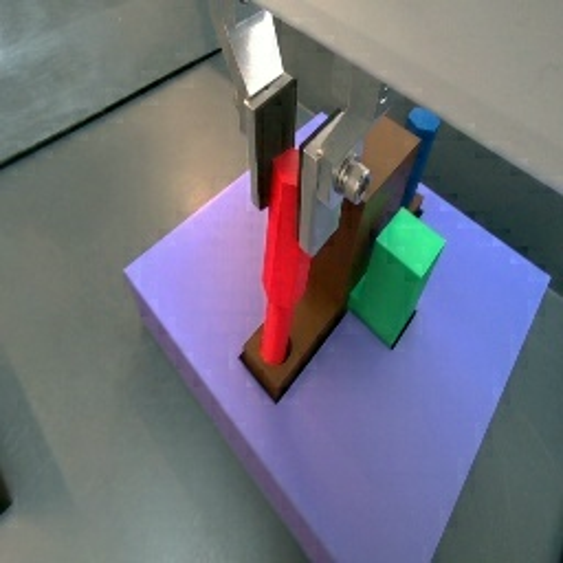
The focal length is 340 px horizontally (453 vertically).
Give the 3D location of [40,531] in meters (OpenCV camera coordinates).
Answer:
(-0.148, 0.118, 0.214)

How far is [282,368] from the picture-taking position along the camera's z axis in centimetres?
20.5

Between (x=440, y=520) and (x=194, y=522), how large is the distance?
0.148m

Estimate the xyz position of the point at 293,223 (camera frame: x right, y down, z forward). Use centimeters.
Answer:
(0.8, -1.9, 14.8)

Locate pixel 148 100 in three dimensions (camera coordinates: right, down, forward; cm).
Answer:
(-16.5, -17.7, 44.4)

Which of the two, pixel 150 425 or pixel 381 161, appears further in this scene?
pixel 150 425

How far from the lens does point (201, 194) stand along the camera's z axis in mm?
365

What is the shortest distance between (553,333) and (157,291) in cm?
33.8

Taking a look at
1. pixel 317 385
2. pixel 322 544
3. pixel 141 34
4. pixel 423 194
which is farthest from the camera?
pixel 141 34

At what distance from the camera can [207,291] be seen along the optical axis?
0.792ft

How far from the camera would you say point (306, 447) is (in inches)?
7.62

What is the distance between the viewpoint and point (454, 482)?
188 millimetres

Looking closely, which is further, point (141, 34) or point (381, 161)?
point (141, 34)

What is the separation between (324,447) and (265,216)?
143 mm

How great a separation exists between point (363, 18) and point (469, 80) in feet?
0.079

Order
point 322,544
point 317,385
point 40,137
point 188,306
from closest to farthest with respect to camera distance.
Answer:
point 322,544, point 317,385, point 188,306, point 40,137

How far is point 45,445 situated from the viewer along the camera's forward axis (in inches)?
9.40

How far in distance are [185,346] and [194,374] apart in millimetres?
15

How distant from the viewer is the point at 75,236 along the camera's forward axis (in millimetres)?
330

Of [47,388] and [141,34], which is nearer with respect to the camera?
[47,388]

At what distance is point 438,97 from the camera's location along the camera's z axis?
66mm

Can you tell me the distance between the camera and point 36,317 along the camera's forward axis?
0.939ft

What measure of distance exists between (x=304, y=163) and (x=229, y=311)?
0.131 metres
